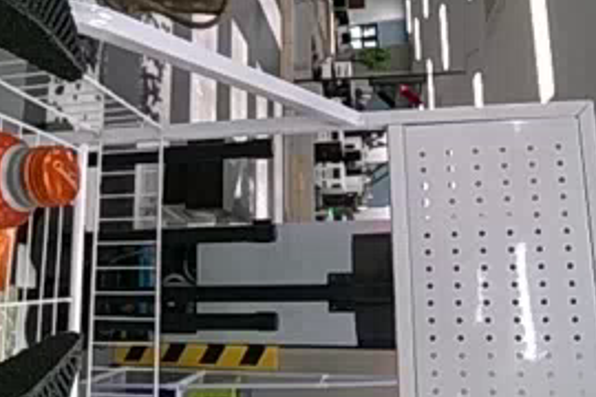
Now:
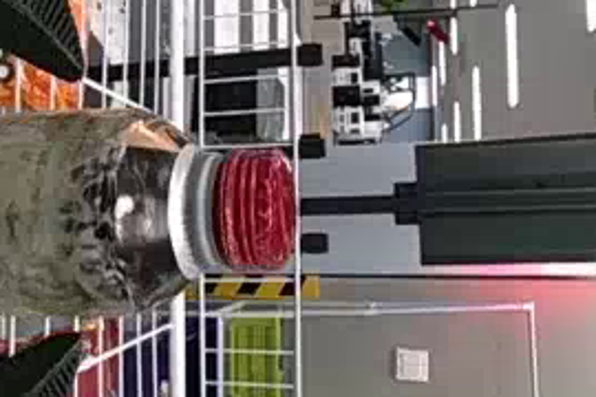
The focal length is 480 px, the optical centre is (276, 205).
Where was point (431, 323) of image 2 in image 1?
[383, 393]
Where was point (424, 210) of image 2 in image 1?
[356, 298]
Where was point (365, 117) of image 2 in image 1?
[346, 173]
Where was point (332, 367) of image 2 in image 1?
out of view
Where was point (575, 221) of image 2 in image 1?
hidden
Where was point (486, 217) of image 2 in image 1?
hidden
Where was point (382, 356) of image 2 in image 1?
out of view
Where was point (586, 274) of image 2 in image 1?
hidden
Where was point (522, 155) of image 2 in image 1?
hidden
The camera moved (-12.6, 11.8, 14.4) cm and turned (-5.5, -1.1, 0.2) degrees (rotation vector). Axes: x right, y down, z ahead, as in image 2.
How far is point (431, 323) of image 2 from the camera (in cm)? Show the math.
Same point in image 1: (383, 393)
Lens distortion: small
With the camera's turn undone = (383, 393) rotated by (5.5, 1.1, -0.2) degrees = (390, 342)
Disparity in x = 390 - 431 = -41 px
Pixels from centre = 390 - 276 = 114 px
Depth = (focal length * move right - pixels from centre * move ahead) / disparity = (480 * (-12.6) - 114 * 14.4) / (-41) = (-6048 - 1641.6) / (-41) = -7689.6 / (-41) = 187.6 cm
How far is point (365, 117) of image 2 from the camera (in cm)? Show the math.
Same point in image 1: (346, 173)
Lens distortion: small
With the camera's turn undone = (346, 173) rotated by (5.5, 1.1, -0.2) degrees = (356, 126)
Disparity in x = 356 - 365 = -9 px, too small to triangulate
Estimated depth ≈ 839.0 cm
